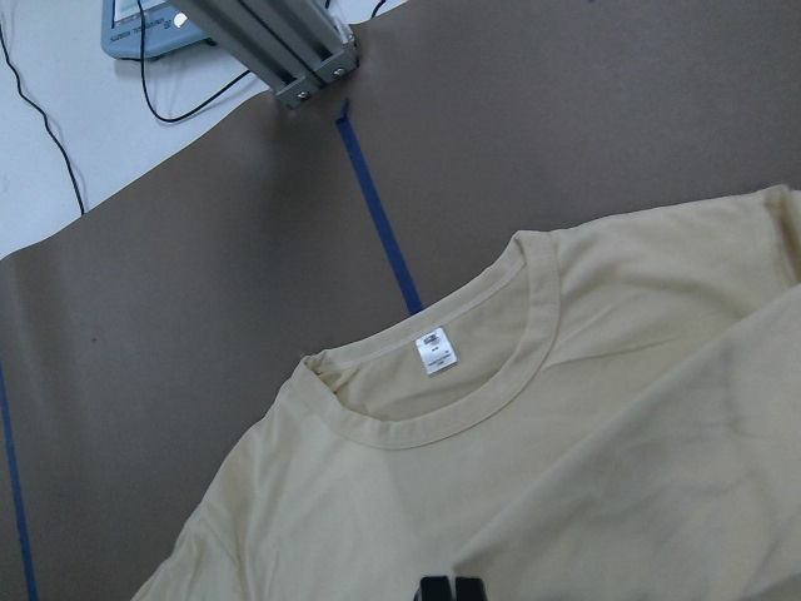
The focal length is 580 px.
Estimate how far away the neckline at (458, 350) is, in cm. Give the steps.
Actual size ≈ 17.5 cm
Opposite edges: (329, 427), (559, 291)
Size in pixels = sqrt((559 - 329)^2 + (427 - 291)^2) = 267 px
Depth = focal length * actual size / size in pixels = 580 * 17.5 / 267 = 38.0 cm
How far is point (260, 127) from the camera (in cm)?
45.9
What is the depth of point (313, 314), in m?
0.415
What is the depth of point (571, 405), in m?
0.335
